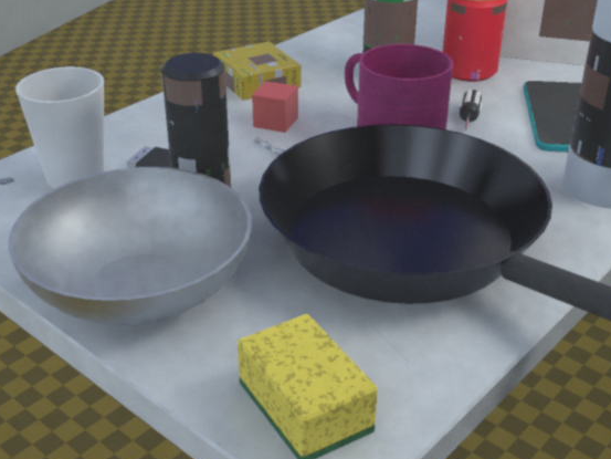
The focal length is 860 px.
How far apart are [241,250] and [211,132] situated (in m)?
0.144

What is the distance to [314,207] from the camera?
2.526 ft

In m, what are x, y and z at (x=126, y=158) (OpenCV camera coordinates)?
(-0.178, -0.070, 0.853)

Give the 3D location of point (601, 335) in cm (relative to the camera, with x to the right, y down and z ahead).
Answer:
(70.2, 25.1, 206.3)

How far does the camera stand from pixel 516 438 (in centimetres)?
179.0

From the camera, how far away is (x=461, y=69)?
39.24 inches

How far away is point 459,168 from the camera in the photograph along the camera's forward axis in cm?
79.9

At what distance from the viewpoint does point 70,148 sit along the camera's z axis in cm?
77.1

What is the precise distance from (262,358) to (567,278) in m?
0.221

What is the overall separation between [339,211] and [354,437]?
266 mm

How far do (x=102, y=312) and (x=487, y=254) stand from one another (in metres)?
0.316

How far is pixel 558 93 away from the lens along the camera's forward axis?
0.961m

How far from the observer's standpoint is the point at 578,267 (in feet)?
2.306

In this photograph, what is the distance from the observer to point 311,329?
575 mm

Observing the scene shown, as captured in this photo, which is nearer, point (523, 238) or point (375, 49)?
point (523, 238)
